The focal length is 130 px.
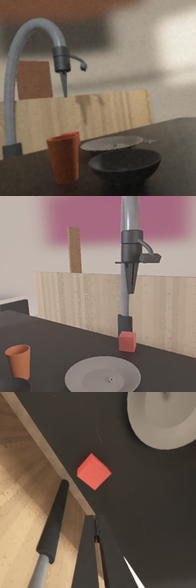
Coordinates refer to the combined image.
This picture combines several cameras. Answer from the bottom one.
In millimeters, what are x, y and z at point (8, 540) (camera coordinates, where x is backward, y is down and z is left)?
(-318, 138, 248)

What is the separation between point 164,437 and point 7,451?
575mm

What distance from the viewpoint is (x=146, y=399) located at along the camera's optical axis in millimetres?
273

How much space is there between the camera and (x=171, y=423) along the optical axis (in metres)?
0.302

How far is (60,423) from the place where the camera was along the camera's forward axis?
269 mm

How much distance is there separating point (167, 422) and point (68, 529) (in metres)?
0.620

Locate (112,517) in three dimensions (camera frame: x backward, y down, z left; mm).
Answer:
(-399, 86, -40)

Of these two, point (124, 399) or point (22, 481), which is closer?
point (124, 399)

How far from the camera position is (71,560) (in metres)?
0.559

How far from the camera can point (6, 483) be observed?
40.6 centimetres

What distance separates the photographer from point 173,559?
52.4cm

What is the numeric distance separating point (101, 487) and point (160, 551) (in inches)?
14.05

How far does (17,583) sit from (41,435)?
0.847 metres

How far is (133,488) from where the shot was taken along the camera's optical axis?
1.194ft

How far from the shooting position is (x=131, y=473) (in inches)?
13.57
